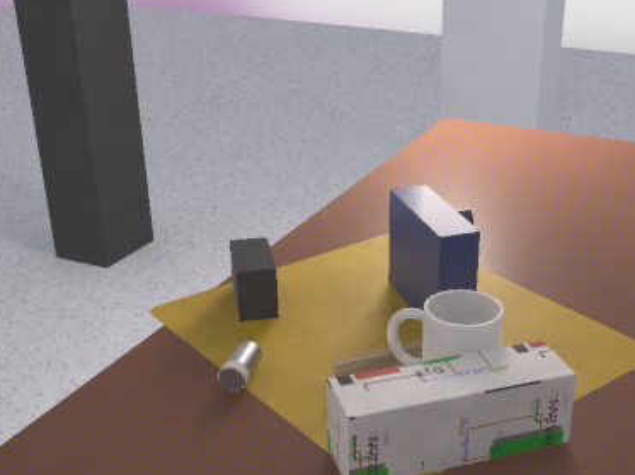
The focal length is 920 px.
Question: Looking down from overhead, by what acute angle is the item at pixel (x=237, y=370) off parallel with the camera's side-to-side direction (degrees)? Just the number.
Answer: 74

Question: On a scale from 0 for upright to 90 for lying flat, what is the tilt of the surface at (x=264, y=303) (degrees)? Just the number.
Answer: 0

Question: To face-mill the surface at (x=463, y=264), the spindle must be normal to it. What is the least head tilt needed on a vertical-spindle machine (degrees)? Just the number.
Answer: 90

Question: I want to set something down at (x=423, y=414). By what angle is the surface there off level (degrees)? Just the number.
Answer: 90

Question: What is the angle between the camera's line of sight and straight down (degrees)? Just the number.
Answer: 67

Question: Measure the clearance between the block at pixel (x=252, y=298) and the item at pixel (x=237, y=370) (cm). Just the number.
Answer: 8.5

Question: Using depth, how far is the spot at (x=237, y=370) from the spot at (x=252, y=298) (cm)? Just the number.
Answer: 14.0

